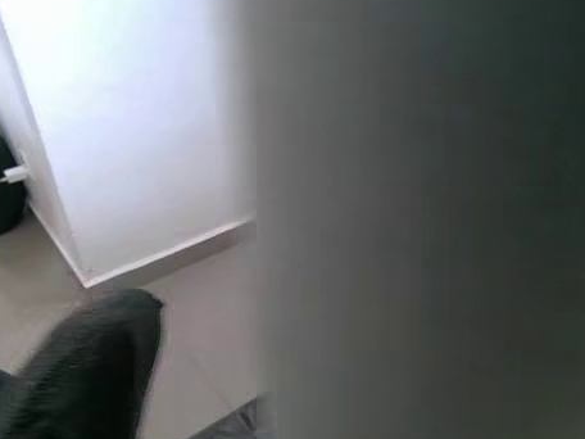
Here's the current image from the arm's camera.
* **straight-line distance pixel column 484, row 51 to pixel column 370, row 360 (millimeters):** 55
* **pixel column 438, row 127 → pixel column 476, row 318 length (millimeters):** 37
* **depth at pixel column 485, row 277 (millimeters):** 84
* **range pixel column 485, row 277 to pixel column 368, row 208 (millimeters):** 25
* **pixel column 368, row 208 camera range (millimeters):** 100
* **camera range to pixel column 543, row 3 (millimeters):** 79
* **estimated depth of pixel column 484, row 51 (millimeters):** 84
